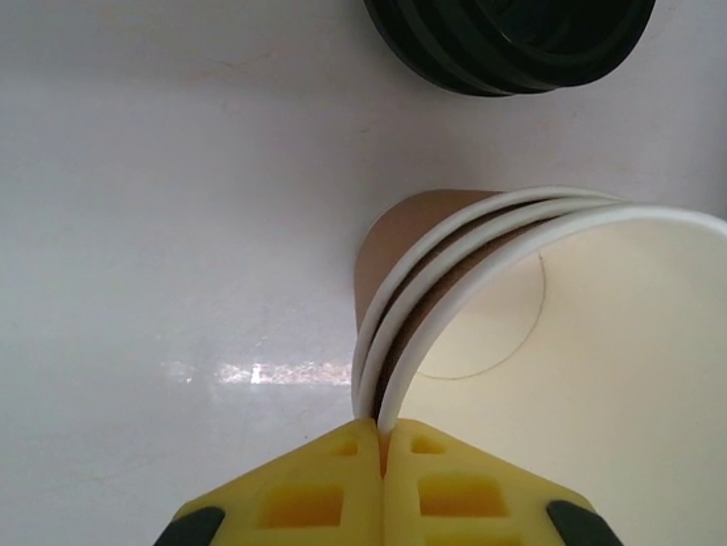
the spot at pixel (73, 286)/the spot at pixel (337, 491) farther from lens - the spot at pixel (73, 286)
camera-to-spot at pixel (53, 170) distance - 17.7 cm
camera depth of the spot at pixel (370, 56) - 18.0 cm
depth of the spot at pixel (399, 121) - 18.8 cm
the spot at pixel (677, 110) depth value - 20.1 cm
